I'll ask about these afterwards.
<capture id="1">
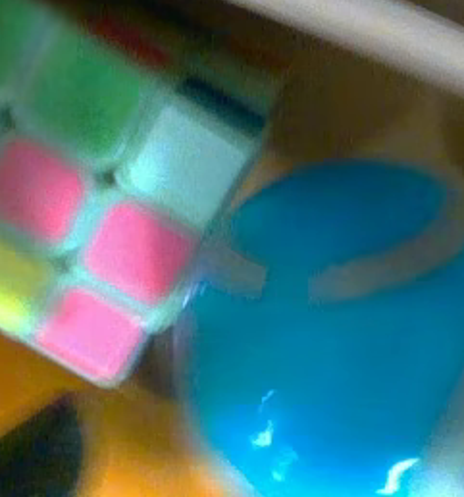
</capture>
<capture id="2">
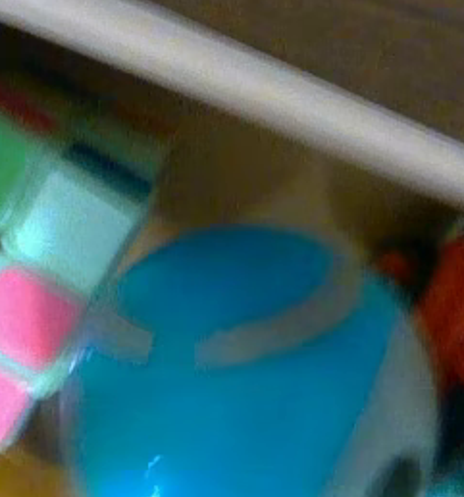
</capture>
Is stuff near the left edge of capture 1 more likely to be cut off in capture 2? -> Yes
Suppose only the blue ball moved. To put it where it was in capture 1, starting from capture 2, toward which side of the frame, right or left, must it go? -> Right
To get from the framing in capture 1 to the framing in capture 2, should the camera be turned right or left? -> Right
